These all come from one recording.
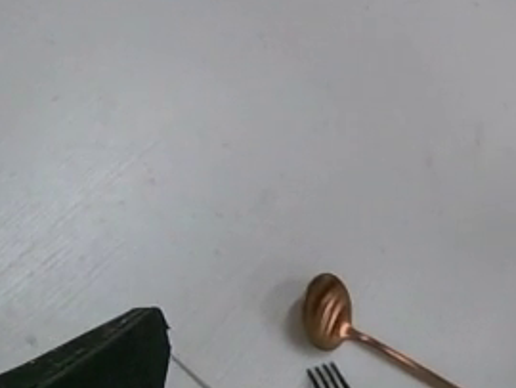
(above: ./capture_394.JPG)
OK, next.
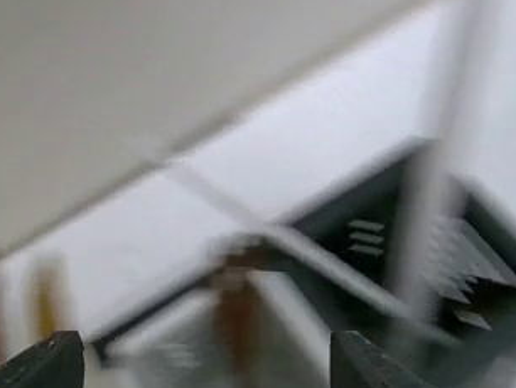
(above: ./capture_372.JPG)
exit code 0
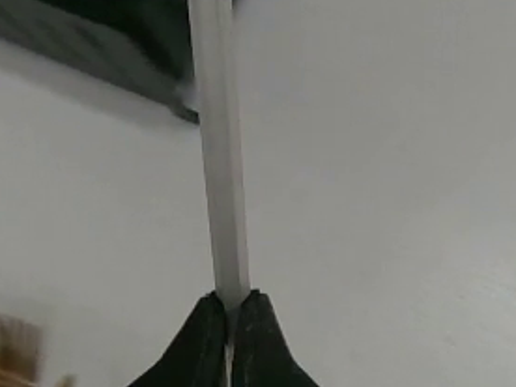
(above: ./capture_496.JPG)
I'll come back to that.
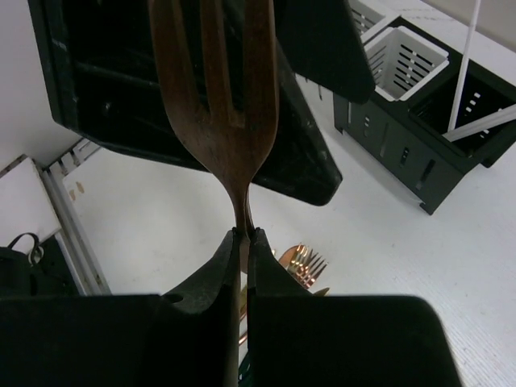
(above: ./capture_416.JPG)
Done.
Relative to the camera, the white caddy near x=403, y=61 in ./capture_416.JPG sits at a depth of 0.40m.
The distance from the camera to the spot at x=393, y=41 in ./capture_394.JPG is 0.60m.
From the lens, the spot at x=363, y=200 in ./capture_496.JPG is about 0.41m away.
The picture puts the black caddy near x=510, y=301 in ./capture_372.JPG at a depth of 0.28m.
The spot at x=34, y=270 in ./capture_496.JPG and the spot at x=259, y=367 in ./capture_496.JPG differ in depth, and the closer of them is the spot at x=259, y=367 in ./capture_496.JPG.
